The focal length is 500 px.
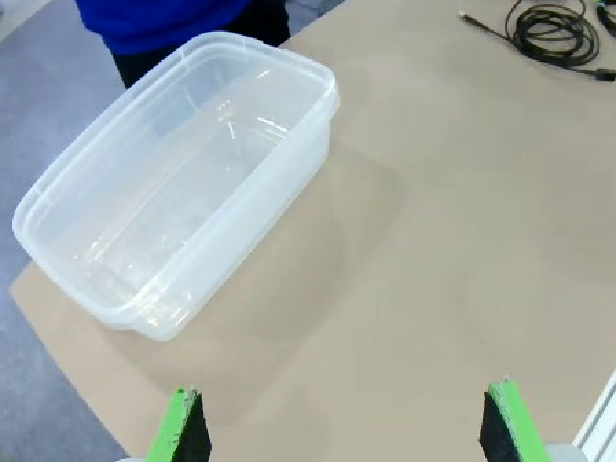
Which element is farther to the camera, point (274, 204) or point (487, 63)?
point (487, 63)

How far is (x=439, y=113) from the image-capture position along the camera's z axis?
0.602 m

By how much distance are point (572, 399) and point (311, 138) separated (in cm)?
35.6

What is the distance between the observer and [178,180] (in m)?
0.578

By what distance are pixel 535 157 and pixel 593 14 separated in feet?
1.266

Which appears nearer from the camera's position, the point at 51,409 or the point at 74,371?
the point at 74,371

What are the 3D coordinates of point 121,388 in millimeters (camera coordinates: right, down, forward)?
(-191, 155, 464)

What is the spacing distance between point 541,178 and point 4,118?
2511 millimetres

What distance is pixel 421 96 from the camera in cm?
62.0

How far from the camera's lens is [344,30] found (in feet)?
2.329

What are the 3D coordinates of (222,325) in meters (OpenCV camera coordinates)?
(-0.086, 0.093, 0.487)

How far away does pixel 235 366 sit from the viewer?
1.520 ft

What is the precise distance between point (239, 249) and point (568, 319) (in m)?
0.337

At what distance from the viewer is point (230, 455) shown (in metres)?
0.418

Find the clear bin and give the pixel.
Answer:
(183, 178)

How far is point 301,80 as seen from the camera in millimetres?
519

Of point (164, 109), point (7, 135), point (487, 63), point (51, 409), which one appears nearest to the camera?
point (164, 109)

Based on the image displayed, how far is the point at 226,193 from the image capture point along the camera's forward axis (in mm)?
564
